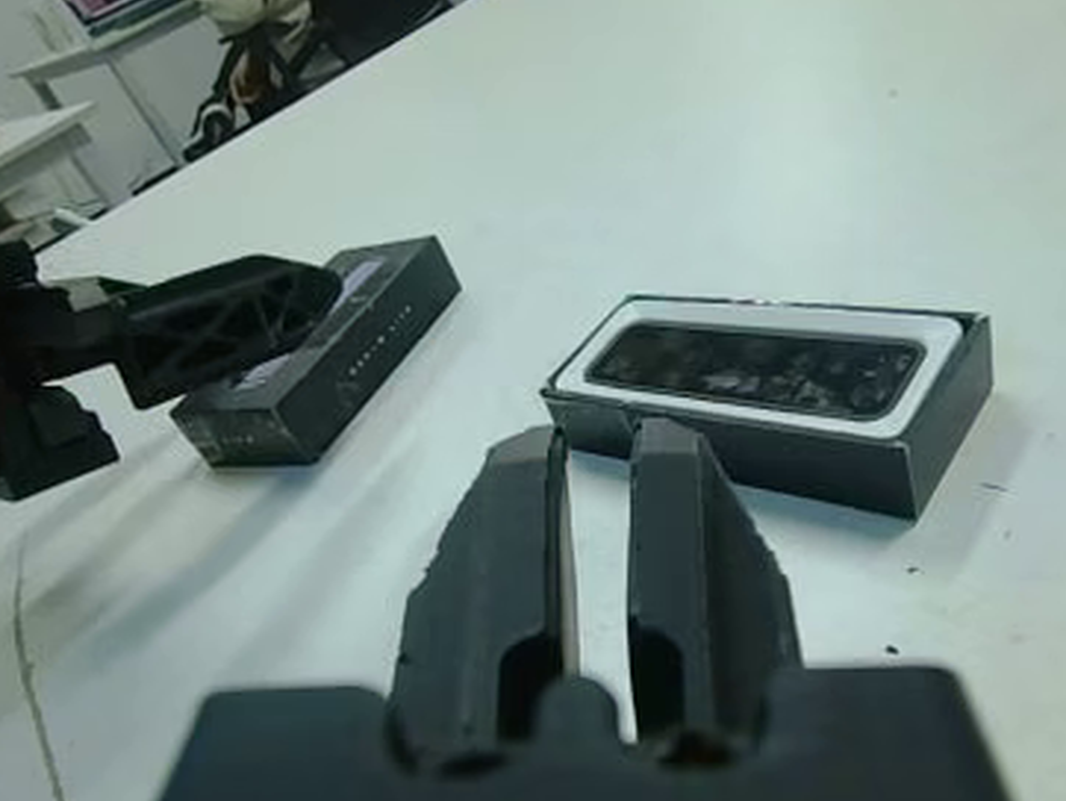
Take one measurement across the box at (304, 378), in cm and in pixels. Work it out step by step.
Real size ~ 12.0 cm
Edge pixels: (214, 463), (441, 249)
Size in pixels = sqrt((441 - 214)**2 + (463 - 249)**2) = 312 px
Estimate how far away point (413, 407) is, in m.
0.303
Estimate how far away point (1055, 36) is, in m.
0.354
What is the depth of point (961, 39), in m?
0.385
